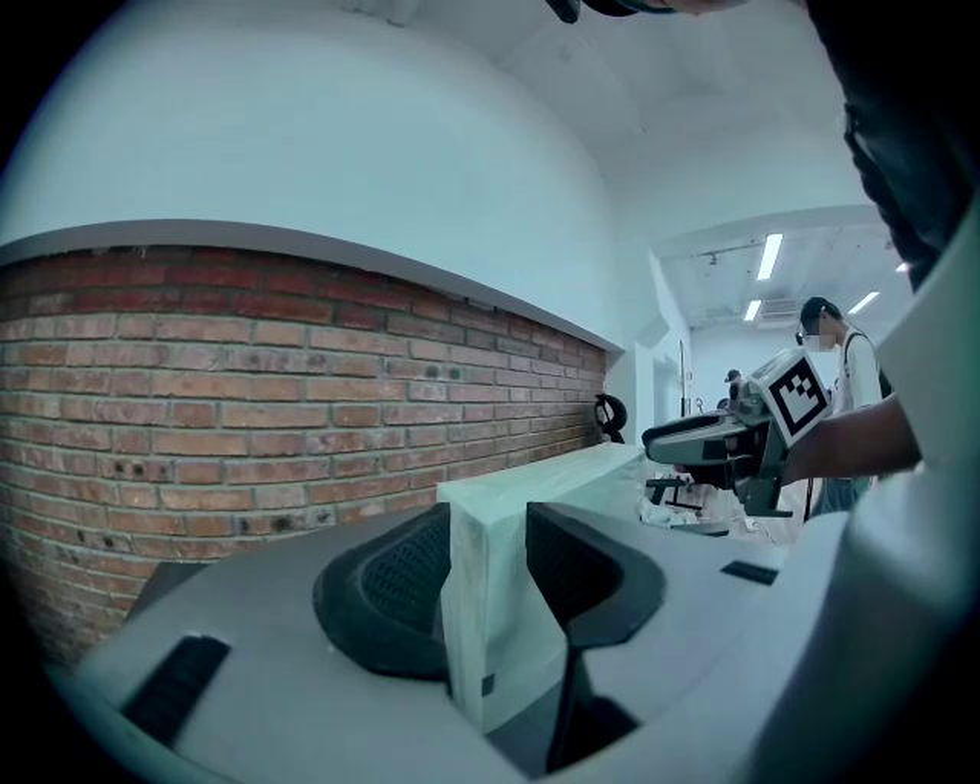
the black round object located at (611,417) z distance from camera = 104.0 cm
